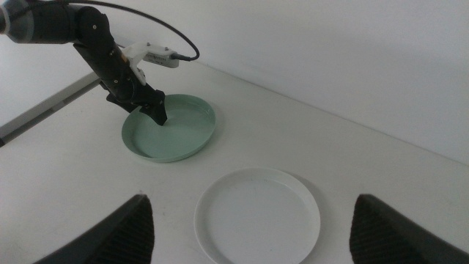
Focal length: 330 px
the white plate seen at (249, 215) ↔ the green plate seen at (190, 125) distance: 23.3 cm
